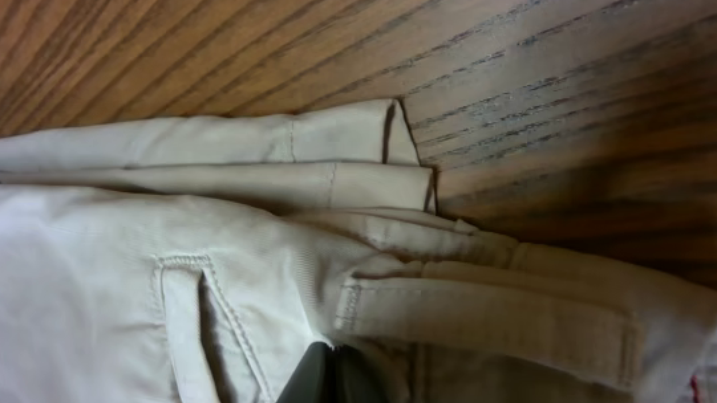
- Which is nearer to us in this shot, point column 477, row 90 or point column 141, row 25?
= point column 477, row 90
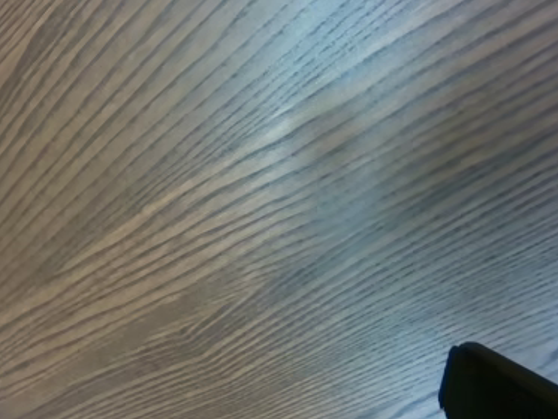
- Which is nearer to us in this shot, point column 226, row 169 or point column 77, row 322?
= point column 226, row 169
